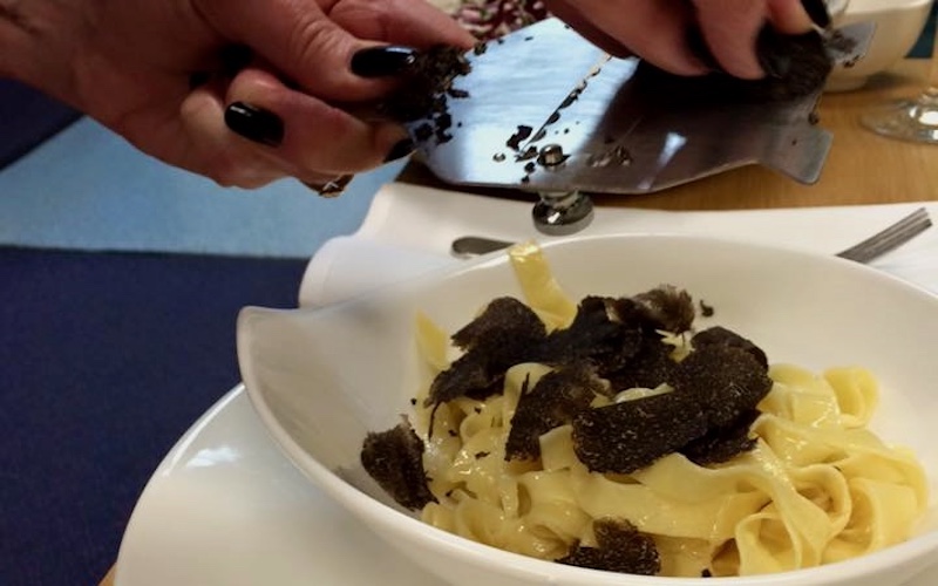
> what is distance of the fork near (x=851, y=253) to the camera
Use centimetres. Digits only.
57.4
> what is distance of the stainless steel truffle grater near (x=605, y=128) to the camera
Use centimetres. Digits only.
56.6
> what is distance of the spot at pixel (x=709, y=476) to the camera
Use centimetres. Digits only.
43.8
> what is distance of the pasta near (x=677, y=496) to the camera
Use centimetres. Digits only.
43.4
